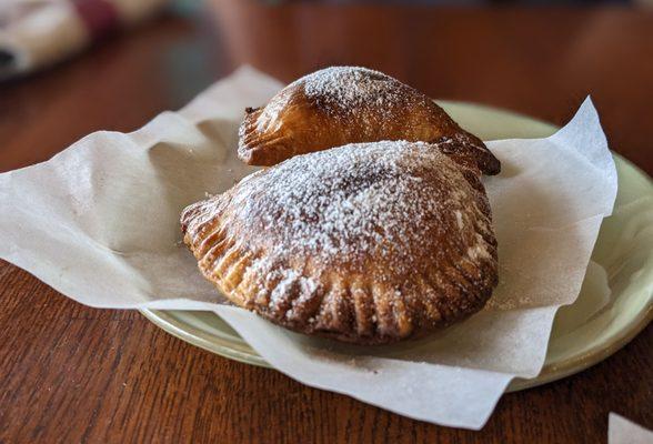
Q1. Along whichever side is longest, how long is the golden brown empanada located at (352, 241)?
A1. 11.7 centimeters

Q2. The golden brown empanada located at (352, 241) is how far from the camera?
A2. 38.5 centimeters

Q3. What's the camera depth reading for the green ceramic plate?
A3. 39.2 centimeters

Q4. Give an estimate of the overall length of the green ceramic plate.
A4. 19.1 centimeters

